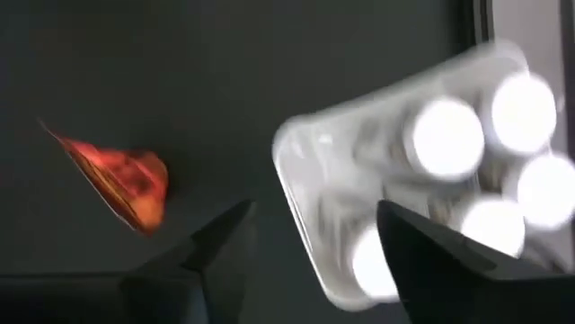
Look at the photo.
[request] Tell me whether the jaws would still fall short of the red-orange sachet once pushed 4 centimeters along their axis. Yes or no?
[reply] Yes
[request] If you want to line up with the white lid at column 540, row 180, is it a left or a right move?
[reply] Right
[request] L/R offset to the red-orange sachet from the tips? Give it in centimetres.
[reply] 11 centimeters to the left
[request] find the forward offset of the white lid at column 540, row 180 from the fingertips along the approach axis
Give it in centimetres.
[reply] Around 7 centimeters
